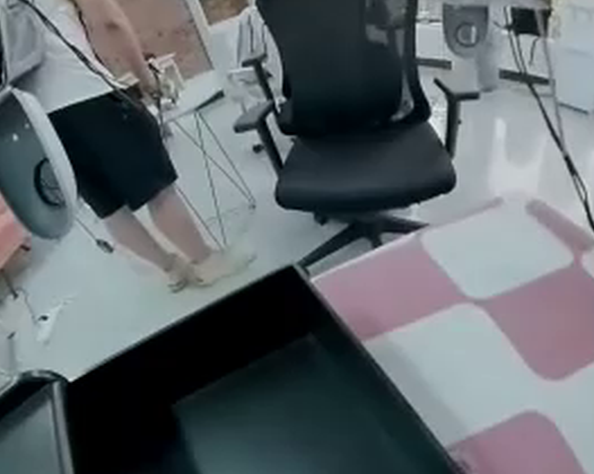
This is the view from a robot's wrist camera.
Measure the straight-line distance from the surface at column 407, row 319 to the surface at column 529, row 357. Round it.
7 cm
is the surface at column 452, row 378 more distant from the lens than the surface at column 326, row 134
No
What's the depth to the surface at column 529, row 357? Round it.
16 cm
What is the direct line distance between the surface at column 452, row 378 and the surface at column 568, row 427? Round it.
7 cm
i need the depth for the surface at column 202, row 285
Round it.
162 cm
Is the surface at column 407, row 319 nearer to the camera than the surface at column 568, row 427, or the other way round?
The surface at column 568, row 427
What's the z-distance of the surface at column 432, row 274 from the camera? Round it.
22 cm
